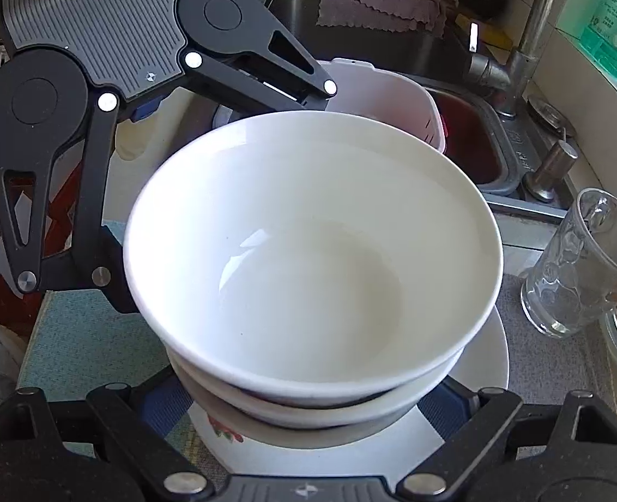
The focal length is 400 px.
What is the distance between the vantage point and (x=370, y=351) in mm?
125

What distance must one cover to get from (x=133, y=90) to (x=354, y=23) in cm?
77.5

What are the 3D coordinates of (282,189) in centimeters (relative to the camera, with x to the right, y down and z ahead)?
(-0.9, -2.2, 14.5)

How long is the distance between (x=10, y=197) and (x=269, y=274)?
0.320ft

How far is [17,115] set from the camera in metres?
0.108

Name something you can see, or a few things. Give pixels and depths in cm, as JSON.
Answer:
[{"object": "plate", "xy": [484, 362], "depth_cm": 21.1}, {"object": "pink basket", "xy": [391, 100], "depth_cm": 49.3}, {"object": "sink", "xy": [429, 61], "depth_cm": 76.4}]

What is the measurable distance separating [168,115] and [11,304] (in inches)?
29.32

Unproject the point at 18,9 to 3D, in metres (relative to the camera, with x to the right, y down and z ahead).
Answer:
(-0.102, -0.088, 0.097)

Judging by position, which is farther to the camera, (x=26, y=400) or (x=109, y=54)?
(x=109, y=54)

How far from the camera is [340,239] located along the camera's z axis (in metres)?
0.150

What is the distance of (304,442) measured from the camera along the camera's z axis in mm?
91

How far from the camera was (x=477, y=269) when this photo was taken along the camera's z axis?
0.108m

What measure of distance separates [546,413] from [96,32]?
7.27 inches

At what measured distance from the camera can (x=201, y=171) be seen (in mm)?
130

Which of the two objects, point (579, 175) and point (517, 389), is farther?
point (579, 175)

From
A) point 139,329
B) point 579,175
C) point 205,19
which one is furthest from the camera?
point 579,175

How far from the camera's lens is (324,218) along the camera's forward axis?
0.151m

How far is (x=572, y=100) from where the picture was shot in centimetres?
47.3
